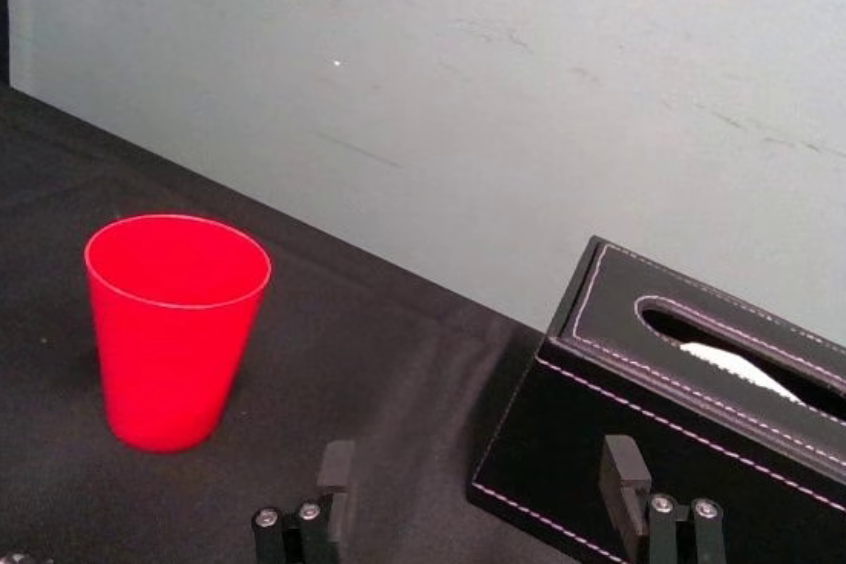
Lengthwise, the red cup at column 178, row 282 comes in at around 9.3 centimeters.
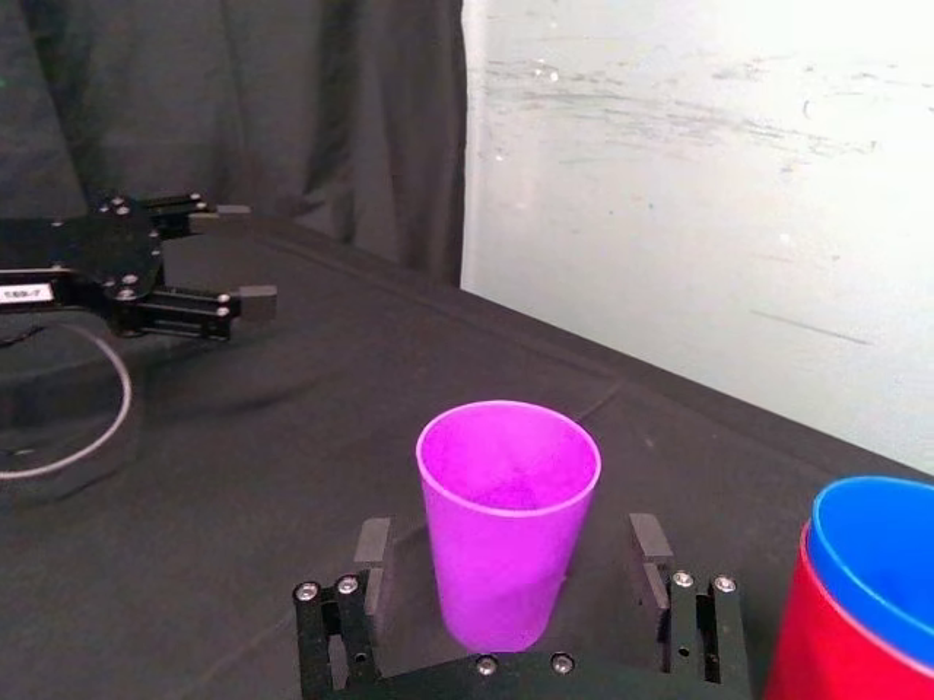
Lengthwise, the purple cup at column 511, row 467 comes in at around 9.4 centimeters.
